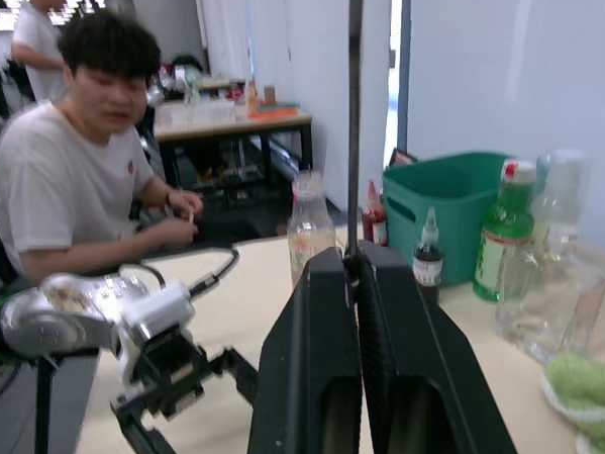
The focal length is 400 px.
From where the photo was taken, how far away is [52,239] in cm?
87.1

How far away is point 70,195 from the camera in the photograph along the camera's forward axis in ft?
3.009

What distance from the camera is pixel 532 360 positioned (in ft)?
1.490

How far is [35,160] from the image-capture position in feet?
2.804

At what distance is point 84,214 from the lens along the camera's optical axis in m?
0.975

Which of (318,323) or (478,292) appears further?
(478,292)

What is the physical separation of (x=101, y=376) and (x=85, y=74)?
654 millimetres

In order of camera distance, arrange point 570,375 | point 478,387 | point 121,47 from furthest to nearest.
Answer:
1. point 121,47
2. point 570,375
3. point 478,387

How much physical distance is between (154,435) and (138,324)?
7.5cm

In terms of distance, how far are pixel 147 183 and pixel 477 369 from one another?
1265 mm

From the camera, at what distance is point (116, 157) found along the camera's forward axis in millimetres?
1048

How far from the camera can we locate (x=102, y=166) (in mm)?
1001

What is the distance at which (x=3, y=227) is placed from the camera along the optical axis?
898 millimetres

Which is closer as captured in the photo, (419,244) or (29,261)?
(419,244)

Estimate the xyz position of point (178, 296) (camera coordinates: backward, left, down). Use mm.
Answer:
(-284, 89, 50)

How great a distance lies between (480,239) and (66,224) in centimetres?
86.1

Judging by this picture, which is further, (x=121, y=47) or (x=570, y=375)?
(x=121, y=47)

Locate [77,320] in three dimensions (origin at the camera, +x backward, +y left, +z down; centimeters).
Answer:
(-33.2, 18.9, 7.8)

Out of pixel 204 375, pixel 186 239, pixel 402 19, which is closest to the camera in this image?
pixel 204 375

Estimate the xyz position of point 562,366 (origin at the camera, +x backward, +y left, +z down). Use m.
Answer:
(-0.397, -0.265, 0.143)

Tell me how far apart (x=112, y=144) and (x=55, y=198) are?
221mm

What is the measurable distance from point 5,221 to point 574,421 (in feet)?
3.563

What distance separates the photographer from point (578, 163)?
0.496m
